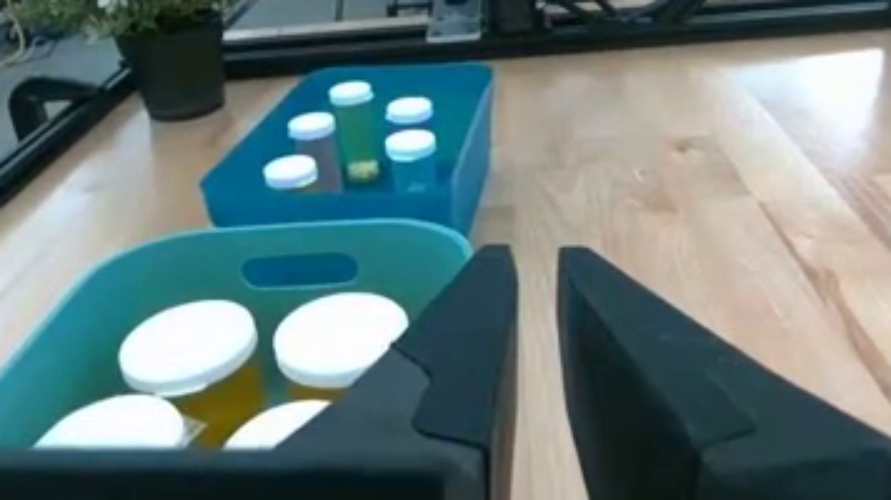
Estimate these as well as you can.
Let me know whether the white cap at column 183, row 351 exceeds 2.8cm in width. Yes
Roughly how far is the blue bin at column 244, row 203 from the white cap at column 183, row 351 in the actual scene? 12.3cm
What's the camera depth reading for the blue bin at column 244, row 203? 38.2cm
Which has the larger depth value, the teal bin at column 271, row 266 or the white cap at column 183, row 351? The teal bin
